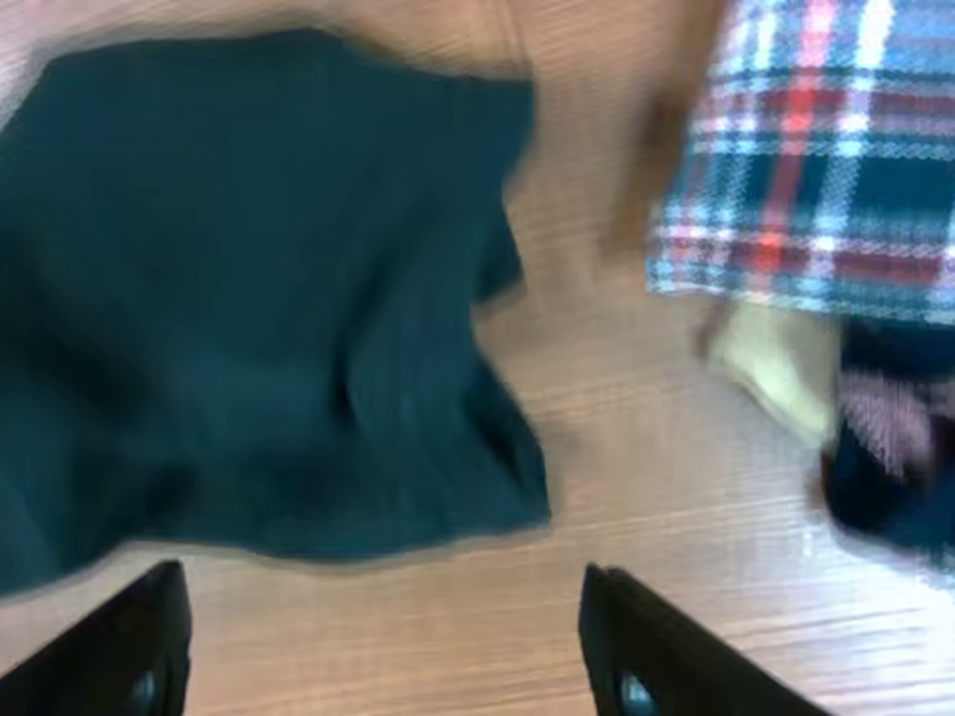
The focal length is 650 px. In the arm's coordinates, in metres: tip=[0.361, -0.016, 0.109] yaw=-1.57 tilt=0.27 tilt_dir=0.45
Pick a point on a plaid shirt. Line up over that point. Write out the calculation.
Plaid shirt: pixel (854, 207)
Going straight down, the gripper lands at: (443, 402)
Gap right in the picture ≈ 0.100 m
Gap up in the picture ≈ 0.059 m
Picture right, in the arm's axes = (cos(yaw), sin(yaw)) = (cos(-1.57), sin(-1.57)) = (0.001, -1.000)
Picture up, in the arm's axes = (-sin(yaw), cos(yaw)) = (1.000, 0.001)
Move = gap right * picture right + gap up * picture up = 0.100 * (0.001, -1.000) + 0.059 * (1.000, 0.001) = (0.059, -0.100) m
Goal = tip + move = (0.361, -0.016) + (0.059, -0.100) = (0.420, -0.116) m
Distance to move = sqrt(0.059^2 + (-0.100)^2) = 0.116 m
Already lined up (within 0.02 m)? 0.116 >= 0.02, so no
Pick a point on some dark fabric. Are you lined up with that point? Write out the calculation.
Dark fabric: pixel (152, 357)
Going straight down, the gripper lands at: (443, 402)
Gap right in the picture ≈ -0.098 m
Gap up in the picture ≈ 0.011 m
Picture right, in the arm's axes = (cos(yaw), sin(yaw)) = (cos(-1.57), sin(-1.57)) = (0.001, -1.000)
Picture up, in the arm's axes = (-sin(yaw), cos(yaw)) = (1.000, 0.001)
Move = gap right * picture right + gap up * picture up = -0.098 * (0.001, -1.000) + 0.011 * (1.000, 0.001) = (0.011, 0.098) m
Goal = tip + move = (0.361, -0.016) + (0.011, 0.098) = (0.372, 0.082) m
Distance to move = sqrt(0.011^2 + 0.098^2) = 0.099 m
Lined up (within 0.02 m)? 0.099 >= 0.02, so no
